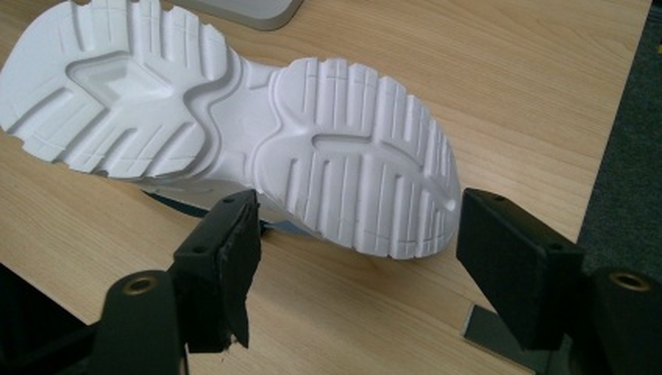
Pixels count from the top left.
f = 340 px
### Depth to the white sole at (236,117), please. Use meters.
That's 0.160 m.

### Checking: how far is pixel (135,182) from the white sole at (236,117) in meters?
Approximately 0.052 m.

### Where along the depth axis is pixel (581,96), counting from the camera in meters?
Somewhere near 0.243 m.

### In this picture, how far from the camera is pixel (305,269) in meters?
0.218 m or so.

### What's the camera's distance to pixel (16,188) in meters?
0.261 m or so.

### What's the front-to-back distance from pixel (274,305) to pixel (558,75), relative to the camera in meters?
About 0.039 m.

